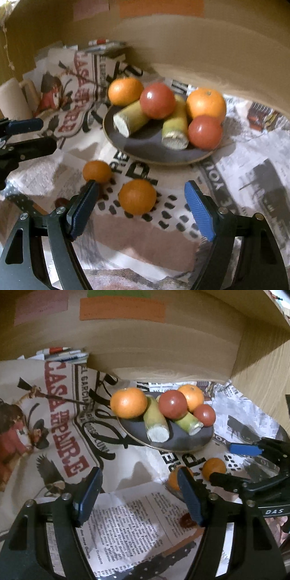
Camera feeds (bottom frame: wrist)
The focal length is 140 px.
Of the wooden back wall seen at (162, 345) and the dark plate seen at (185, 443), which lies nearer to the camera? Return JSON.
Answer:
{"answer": "dark plate"}
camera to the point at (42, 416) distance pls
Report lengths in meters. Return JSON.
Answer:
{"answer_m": 0.193}
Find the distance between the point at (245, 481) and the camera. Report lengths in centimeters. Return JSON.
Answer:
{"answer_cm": 10.8}
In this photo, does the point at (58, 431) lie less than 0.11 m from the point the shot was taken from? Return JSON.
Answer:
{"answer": false}
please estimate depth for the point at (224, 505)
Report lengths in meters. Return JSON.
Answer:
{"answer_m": 0.065}
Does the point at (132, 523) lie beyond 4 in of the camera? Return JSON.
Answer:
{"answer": true}
